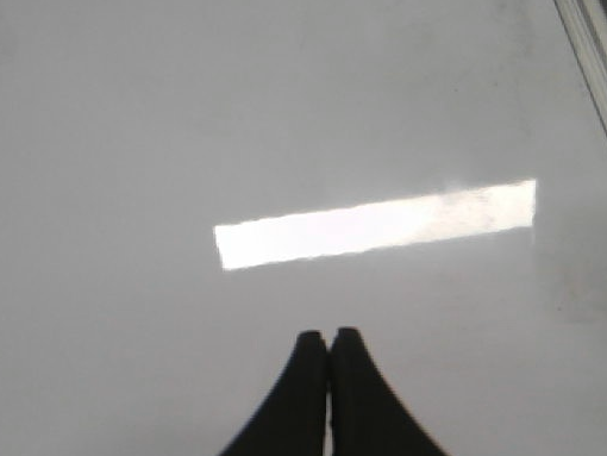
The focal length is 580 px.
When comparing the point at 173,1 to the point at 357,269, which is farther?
the point at 173,1

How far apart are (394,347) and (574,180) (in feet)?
0.342

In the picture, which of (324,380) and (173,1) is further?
(173,1)

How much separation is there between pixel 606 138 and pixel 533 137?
0.030m

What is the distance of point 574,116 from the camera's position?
0.253 m

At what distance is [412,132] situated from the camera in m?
0.258

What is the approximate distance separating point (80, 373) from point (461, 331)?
145 mm

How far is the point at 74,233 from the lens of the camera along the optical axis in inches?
10.00

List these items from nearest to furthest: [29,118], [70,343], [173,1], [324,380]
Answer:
[324,380] < [70,343] < [29,118] < [173,1]

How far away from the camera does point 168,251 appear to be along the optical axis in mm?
245

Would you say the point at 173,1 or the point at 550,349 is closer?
the point at 550,349

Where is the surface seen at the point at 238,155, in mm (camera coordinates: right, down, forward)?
(-29, -33, 261)

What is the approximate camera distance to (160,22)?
304 mm

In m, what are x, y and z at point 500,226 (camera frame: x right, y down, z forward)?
(0.081, 0.000, 0.236)

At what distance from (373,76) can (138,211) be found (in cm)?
12.4

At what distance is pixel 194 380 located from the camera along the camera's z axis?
0.220m

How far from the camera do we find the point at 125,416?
0.713 ft

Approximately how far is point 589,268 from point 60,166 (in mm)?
230

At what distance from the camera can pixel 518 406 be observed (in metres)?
0.206

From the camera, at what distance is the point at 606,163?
0.241 m

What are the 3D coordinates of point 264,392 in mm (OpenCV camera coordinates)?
(-14, 59, 213)

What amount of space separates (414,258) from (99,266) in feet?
0.426

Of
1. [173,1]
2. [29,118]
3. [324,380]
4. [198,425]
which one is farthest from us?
[173,1]
